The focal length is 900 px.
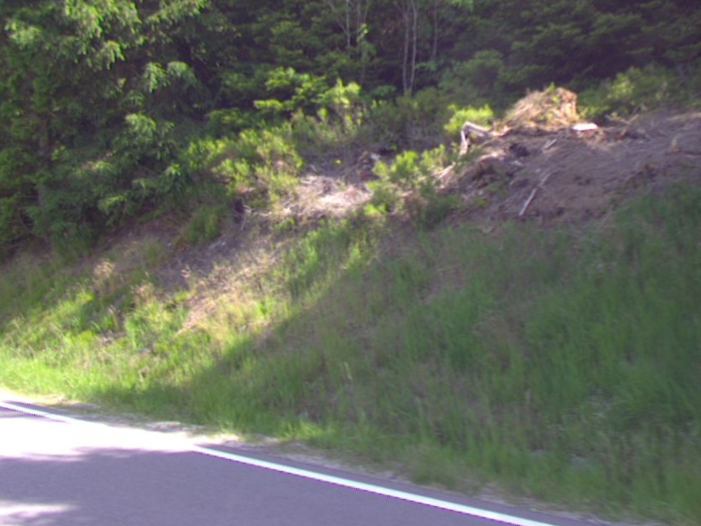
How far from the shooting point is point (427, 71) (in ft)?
58.4

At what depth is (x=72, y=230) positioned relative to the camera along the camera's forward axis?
17.1m

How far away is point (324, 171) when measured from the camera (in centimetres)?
1442

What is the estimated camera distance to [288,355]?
1118cm

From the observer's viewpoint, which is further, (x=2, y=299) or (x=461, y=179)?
(x=2, y=299)

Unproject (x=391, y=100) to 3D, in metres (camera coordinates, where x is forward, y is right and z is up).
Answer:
(17.08, 0.79, 3.02)

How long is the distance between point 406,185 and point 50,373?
18.0 ft

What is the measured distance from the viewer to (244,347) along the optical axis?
11631 millimetres

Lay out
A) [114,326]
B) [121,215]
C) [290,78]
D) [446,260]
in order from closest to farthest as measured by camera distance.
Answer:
1. [446,260]
2. [114,326]
3. [290,78]
4. [121,215]

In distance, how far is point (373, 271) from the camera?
1149 cm

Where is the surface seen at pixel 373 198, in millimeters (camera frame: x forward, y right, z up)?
(13108, 341, 913)

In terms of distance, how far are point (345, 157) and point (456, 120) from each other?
253 centimetres

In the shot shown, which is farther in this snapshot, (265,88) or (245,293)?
(265,88)

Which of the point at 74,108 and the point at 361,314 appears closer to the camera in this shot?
the point at 361,314

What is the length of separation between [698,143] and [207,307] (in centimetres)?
711

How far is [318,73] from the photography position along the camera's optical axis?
16.3 m

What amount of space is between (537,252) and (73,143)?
43.6 ft

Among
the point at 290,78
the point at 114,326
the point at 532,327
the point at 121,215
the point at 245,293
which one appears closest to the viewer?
the point at 532,327

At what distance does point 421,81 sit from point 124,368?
7.64 m

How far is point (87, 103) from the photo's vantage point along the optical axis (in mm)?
17021

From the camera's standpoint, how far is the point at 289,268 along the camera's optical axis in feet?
42.2

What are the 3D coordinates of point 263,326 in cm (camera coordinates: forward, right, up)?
(1200, -113, -81)

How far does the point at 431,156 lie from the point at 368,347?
3.16m
